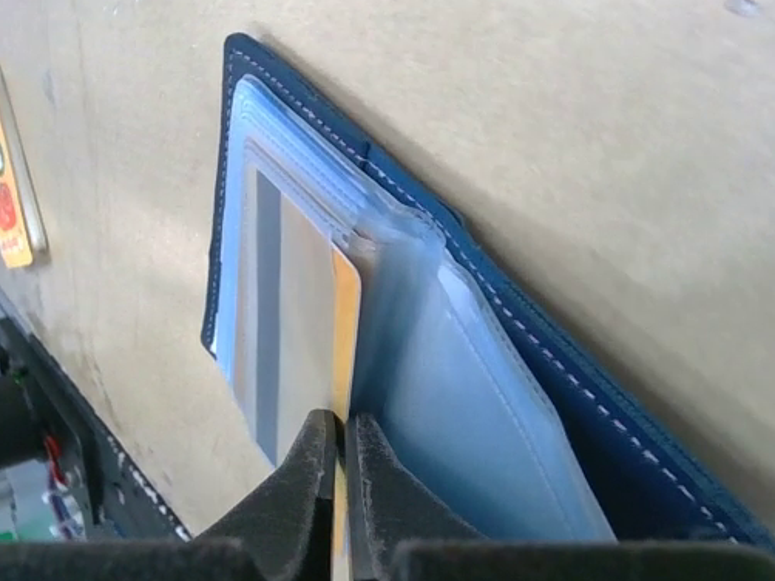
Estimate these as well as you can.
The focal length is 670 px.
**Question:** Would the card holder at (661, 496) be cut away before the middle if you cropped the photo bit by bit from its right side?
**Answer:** yes

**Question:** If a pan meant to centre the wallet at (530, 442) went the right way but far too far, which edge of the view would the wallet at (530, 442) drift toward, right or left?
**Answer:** left

